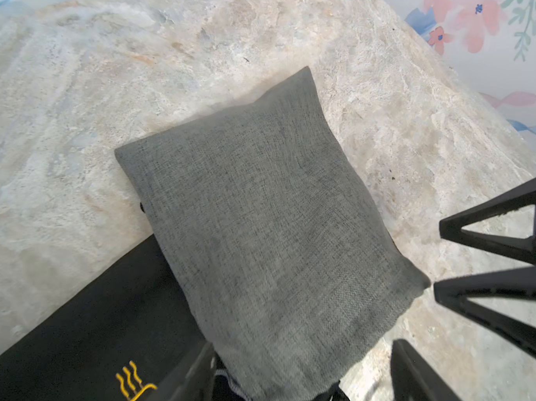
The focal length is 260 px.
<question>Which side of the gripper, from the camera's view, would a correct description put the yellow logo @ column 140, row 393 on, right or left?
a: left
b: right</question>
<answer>a</answer>
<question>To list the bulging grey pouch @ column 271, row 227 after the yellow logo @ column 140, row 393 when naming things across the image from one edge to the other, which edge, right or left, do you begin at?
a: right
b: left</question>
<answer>b</answer>
